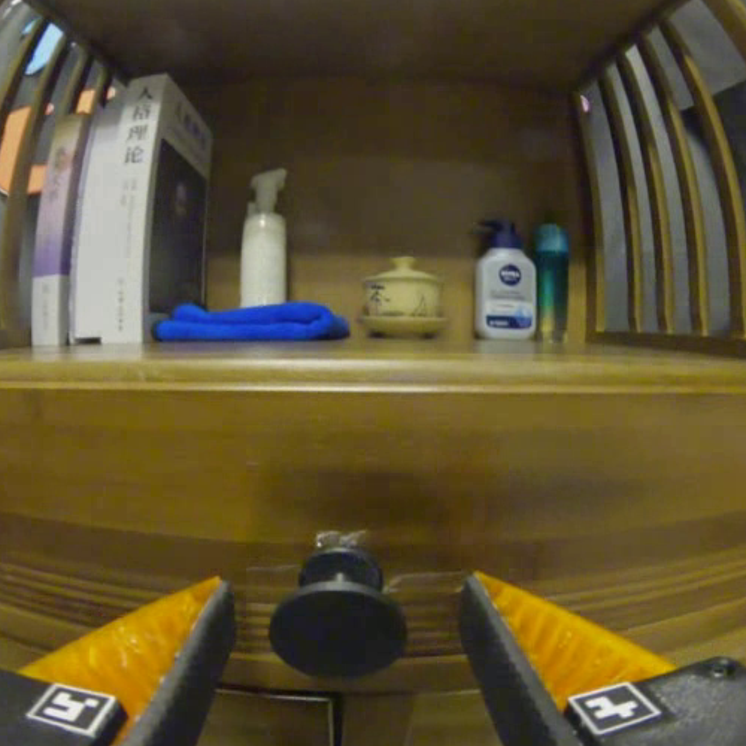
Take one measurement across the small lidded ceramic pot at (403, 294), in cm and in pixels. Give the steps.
True span: about 6.7 cm
Edges: (364, 297), (440, 297)
Span in pixels = 440 - 364 = 76 px
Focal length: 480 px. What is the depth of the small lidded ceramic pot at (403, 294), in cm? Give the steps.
Depth = focal length * true span / span in pixels = 480 * 6.7 / 76 = 42.3 cm
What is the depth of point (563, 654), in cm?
9.0
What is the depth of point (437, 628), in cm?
15.0
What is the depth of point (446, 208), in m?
0.469
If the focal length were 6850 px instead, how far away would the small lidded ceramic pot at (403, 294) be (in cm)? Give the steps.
Depth = focal length * true span / span in pixels = 6850 * 6.7 / 76 = 603.9 cm
